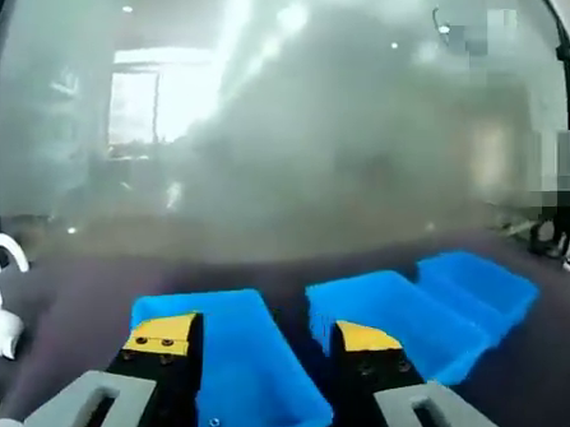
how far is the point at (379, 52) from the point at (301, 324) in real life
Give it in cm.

That's roughly 48.3 centimeters.

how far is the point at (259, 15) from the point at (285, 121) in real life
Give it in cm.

That's roughly 18.6 centimeters.

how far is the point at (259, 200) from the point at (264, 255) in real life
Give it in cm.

That's roughly 9.9 centimeters.

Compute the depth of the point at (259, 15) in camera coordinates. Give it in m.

Somewhere near 0.348 meters.

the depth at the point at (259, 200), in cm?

Roughly 43.9 centimeters from the viewpoint.

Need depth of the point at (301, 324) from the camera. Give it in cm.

28.7 centimeters.

